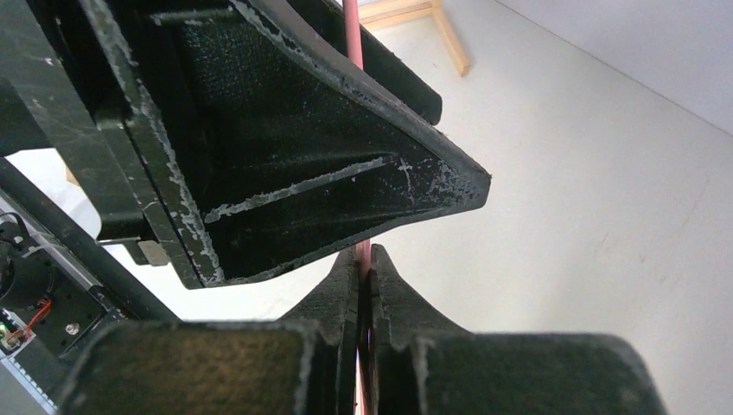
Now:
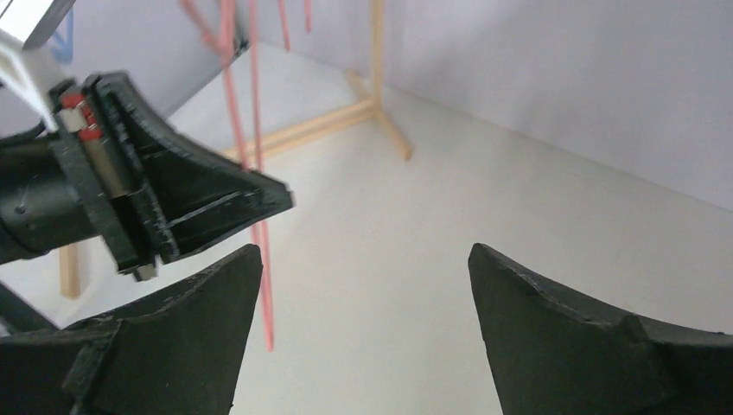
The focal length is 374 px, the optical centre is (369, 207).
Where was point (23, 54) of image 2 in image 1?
moved
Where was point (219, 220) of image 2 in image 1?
moved
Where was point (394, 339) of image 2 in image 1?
[420, 279]
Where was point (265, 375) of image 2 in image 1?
[280, 296]
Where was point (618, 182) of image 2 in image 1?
[706, 141]
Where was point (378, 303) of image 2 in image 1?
[407, 239]
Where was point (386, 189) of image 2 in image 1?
hidden
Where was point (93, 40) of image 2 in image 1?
out of view
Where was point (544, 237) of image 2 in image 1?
[605, 193]
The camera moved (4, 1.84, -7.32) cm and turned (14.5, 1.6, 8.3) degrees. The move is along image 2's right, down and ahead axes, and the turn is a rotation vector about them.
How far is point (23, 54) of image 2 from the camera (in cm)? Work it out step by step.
In image 1: it moved, so can't triangulate
Estimated depth ≈ 15.1 cm
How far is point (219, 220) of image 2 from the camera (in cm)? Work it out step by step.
In image 1: it moved, so can't triangulate
Estimated depth ≈ 22.7 cm
